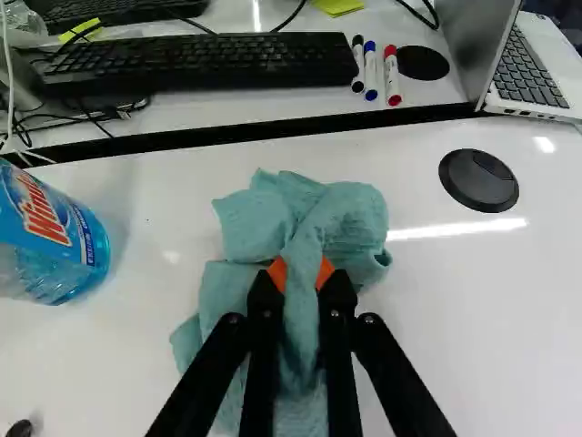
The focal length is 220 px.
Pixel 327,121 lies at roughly 29.2 cm from the camera.
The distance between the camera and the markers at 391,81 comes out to 29.5 cm.
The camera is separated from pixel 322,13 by 39.8 cm.
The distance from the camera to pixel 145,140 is 28.0 cm.
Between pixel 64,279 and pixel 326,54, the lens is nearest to pixel 64,279.
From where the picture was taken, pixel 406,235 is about 22.7 cm away.
